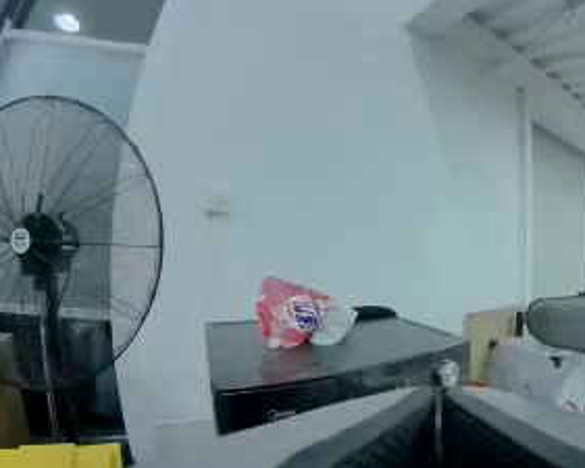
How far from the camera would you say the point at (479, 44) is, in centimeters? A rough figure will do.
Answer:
Around 164cm.
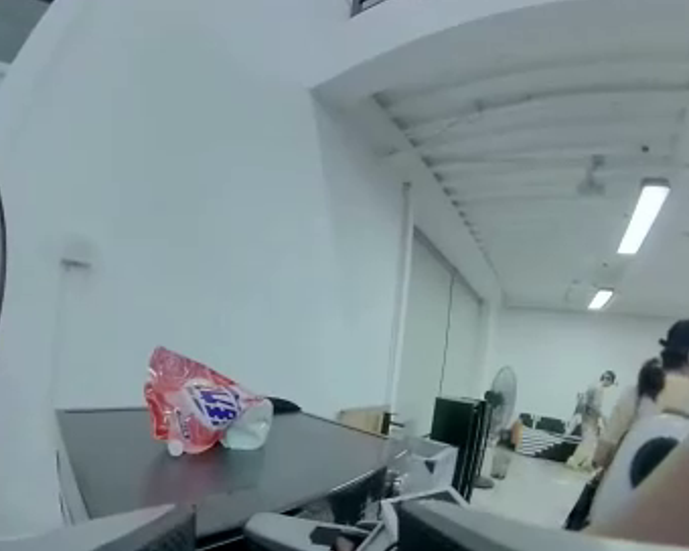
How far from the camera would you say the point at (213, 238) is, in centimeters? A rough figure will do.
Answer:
Around 110cm.
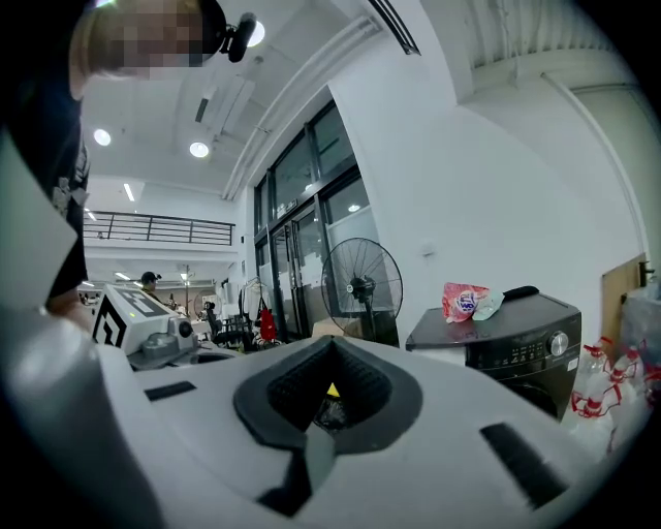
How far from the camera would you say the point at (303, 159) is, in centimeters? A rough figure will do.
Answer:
Around 297cm.
